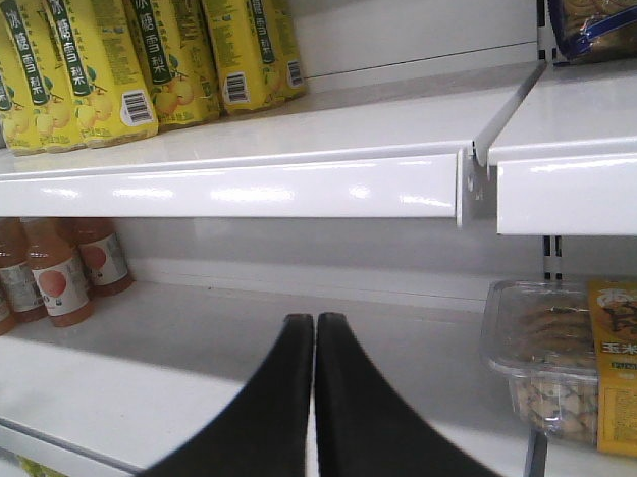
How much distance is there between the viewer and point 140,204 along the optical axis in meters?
0.321

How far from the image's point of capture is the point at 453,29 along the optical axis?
20.51 inches

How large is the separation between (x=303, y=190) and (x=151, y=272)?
2.450 ft

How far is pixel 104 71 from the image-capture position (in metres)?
0.427

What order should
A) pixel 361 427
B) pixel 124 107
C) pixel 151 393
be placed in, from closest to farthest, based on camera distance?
pixel 361 427
pixel 124 107
pixel 151 393

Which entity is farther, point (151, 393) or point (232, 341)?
point (232, 341)

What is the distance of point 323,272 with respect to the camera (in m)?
0.733

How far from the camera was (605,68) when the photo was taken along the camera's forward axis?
0.349 metres

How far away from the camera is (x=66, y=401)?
635mm

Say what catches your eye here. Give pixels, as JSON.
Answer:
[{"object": "clear biscuit tub", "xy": [561, 369]}]

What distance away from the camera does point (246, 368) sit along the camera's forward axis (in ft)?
2.060

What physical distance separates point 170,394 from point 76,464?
11.6 centimetres

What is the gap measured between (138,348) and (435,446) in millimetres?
725

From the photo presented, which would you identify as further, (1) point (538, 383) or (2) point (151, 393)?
(2) point (151, 393)

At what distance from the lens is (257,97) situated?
20.30 inches

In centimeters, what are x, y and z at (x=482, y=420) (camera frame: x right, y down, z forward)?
(15.3, 17.0, 47.6)

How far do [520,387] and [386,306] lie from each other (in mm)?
291

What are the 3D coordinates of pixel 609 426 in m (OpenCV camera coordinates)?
(0.219, 0.142, 0.383)
